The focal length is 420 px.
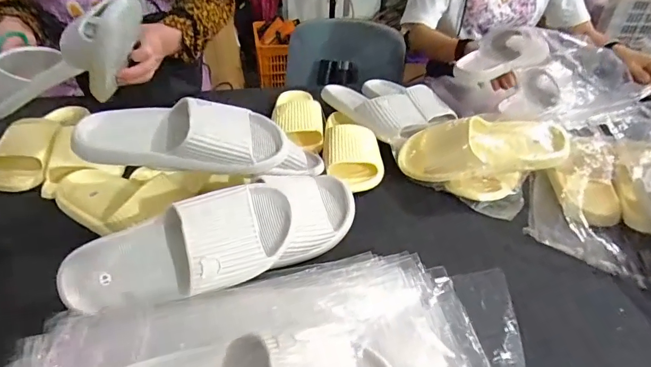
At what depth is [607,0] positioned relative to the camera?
6.988 ft

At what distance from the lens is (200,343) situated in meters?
0.41

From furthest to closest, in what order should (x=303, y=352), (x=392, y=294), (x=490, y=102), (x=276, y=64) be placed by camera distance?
1. (x=276, y=64)
2. (x=490, y=102)
3. (x=392, y=294)
4. (x=303, y=352)

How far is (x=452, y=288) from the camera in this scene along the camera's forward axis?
1.493 feet

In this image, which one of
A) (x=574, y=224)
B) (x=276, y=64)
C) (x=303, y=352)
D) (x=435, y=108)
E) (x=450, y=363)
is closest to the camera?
(x=303, y=352)

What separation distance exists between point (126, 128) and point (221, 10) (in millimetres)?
454

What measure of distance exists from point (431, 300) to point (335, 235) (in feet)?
0.56

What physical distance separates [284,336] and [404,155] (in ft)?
1.35

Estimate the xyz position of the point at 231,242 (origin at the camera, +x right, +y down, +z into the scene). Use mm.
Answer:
(-102, 64, 461)

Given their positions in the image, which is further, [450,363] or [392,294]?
[392,294]

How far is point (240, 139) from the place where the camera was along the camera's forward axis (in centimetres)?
54.7

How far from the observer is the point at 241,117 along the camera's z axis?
574 mm

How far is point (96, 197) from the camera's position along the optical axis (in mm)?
592

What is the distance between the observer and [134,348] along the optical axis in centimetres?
41.6

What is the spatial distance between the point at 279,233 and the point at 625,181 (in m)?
0.55

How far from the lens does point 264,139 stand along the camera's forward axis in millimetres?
578

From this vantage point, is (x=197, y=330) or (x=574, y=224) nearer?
(x=197, y=330)

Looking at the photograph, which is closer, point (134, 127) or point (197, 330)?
point (197, 330)

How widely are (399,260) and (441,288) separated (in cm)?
8.0

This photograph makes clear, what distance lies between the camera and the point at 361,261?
53.0cm

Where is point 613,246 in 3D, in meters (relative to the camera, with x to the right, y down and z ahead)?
(0.392, 0.086, 0.578)

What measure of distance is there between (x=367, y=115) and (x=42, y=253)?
55.5 centimetres

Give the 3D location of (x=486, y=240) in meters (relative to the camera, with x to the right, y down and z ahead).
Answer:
(0.231, 0.081, 0.608)
